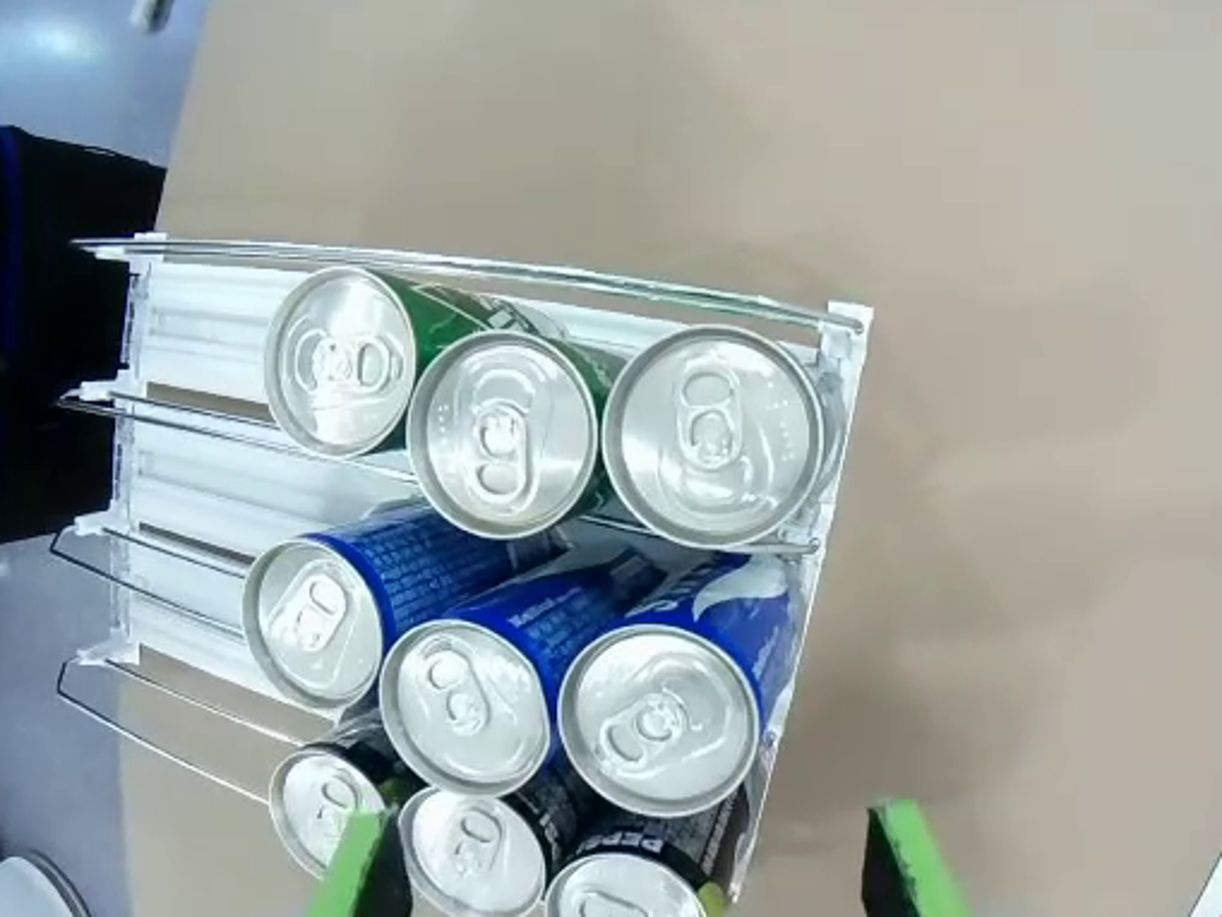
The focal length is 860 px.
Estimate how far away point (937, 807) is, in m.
0.34
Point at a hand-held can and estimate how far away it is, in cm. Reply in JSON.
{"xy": [637, 903], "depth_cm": 24.5}
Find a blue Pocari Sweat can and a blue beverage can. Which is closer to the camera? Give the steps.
Blue Pocari Sweat can: at (332, 596), depth: about 23.3 cm
Blue beverage can: at (668, 699), depth: about 21.1 cm
Comparison: 21.1 < 23.3
Closer: blue beverage can
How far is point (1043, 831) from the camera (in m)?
0.33
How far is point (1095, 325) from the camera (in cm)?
29.2
